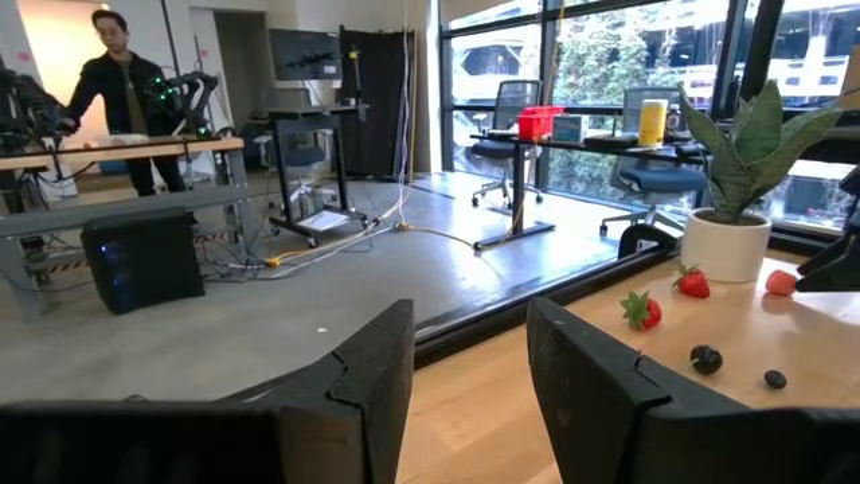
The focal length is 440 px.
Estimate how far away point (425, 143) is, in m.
4.883
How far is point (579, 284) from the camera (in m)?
0.523
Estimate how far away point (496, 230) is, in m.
3.264
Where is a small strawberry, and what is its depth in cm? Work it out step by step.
Location: (642, 313)
Opposite edges: (630, 293), (652, 328)
Size in the image = sqrt((652 - 630)^2 + (328 - 293)^2) = 41 px
Physical size ≈ 4.3 cm
Distance = focal length * physical size / size in the image = 440 * 4.3 / 41 = 46.1 cm
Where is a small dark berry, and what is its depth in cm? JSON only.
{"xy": [774, 378], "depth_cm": 36.4}
